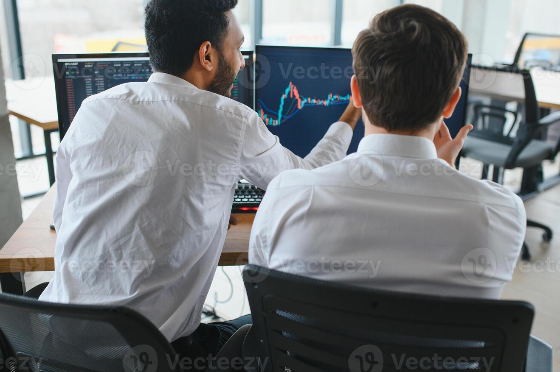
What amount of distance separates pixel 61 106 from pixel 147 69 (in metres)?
0.30

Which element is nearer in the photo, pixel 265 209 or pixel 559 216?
pixel 265 209

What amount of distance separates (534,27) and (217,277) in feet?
21.9

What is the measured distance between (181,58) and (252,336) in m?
0.69

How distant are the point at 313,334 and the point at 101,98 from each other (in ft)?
2.51

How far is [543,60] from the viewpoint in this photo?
16.8 ft

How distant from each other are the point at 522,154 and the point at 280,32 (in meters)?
3.72

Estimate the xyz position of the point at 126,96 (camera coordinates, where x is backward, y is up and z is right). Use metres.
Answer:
(-1.24, 0.21, -0.36)

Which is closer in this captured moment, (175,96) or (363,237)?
(363,237)

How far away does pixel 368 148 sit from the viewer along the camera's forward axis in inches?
40.4

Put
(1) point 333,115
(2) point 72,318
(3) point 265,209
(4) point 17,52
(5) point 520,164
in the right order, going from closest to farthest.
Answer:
1. (2) point 72,318
2. (3) point 265,209
3. (1) point 333,115
4. (5) point 520,164
5. (4) point 17,52

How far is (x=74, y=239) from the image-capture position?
118 centimetres

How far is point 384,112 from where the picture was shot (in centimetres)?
100

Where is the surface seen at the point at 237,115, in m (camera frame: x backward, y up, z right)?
(-1.23, 0.17, -0.10)

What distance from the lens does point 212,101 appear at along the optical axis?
1222 mm

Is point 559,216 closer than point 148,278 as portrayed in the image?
No

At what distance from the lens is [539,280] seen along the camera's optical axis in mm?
2735

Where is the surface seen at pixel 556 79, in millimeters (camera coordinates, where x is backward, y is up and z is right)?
(-3960, 805, 2084)

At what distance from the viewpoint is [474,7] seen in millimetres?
6597

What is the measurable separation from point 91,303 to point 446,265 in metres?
0.76

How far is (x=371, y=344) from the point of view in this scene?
828 mm

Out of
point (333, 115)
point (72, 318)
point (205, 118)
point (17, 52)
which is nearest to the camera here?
point (72, 318)

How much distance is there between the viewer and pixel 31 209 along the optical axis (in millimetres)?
3503
